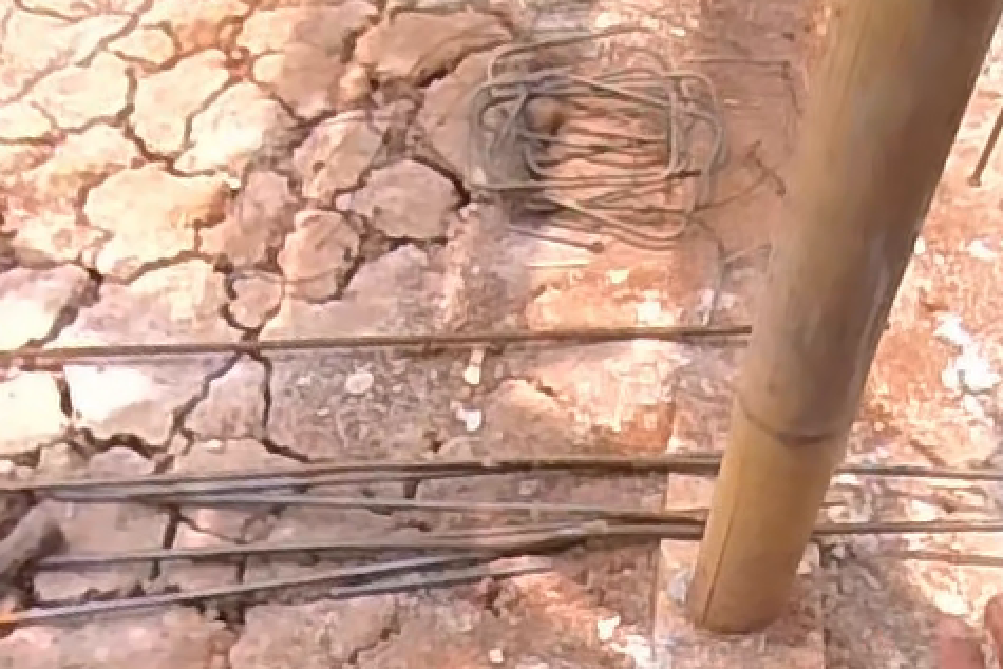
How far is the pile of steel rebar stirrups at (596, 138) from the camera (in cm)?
119.0
